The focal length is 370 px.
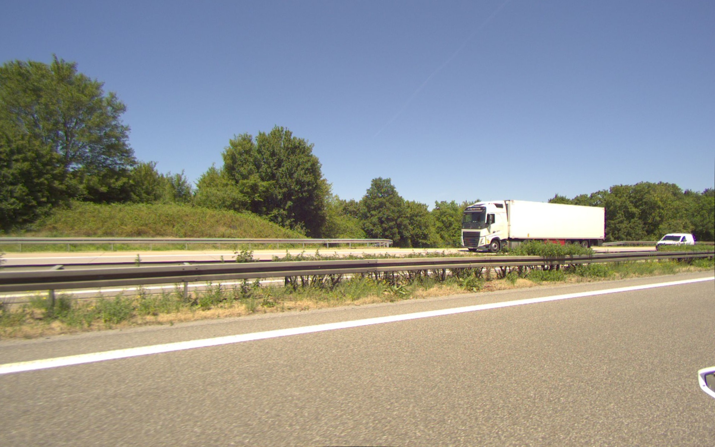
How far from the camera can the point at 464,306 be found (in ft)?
23.0

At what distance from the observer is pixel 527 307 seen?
6.93 m

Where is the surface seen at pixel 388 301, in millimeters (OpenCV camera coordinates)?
(567, 1439, 7266)

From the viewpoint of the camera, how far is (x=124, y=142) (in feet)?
104

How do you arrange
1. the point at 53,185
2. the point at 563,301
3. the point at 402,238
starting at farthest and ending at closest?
the point at 402,238 > the point at 53,185 > the point at 563,301

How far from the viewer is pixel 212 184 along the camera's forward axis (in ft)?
133

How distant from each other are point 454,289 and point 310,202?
3120cm

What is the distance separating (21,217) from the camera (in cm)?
2300

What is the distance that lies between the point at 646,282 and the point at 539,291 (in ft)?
14.6

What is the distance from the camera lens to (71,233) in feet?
77.5

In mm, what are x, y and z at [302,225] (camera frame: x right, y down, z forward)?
(-6040, -43, 38223)

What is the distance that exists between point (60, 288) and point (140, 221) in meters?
22.2

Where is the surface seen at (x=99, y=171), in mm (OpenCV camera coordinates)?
(-19363, -3917, 27224)

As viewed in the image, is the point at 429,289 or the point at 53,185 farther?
the point at 53,185

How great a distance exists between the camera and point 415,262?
9.49m

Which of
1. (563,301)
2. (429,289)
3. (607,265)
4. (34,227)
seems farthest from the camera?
(34,227)

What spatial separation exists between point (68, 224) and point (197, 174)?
61.1 feet

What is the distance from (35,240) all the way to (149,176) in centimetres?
1198

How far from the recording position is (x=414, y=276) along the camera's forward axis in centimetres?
939

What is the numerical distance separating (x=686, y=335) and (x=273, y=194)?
34.4m

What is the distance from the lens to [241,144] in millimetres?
38179

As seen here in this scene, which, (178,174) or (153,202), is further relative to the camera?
(178,174)

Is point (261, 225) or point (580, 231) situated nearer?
point (261, 225)
